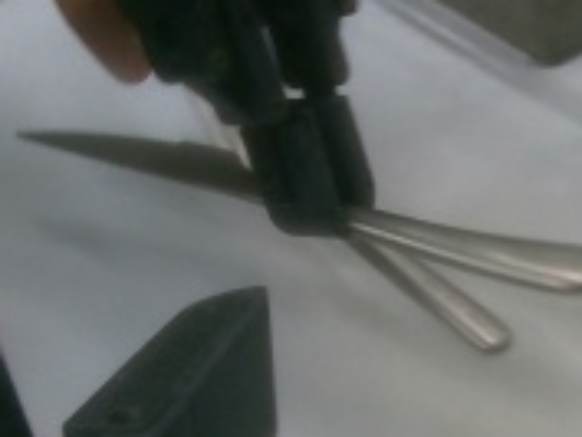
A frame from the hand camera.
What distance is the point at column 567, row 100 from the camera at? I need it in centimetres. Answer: 31.5
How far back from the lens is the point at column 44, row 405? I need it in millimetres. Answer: 247
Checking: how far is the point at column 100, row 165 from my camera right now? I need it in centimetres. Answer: 34.3
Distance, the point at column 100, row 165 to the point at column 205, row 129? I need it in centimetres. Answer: 4.8
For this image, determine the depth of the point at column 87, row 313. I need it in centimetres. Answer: 27.5
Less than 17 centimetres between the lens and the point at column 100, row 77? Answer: no
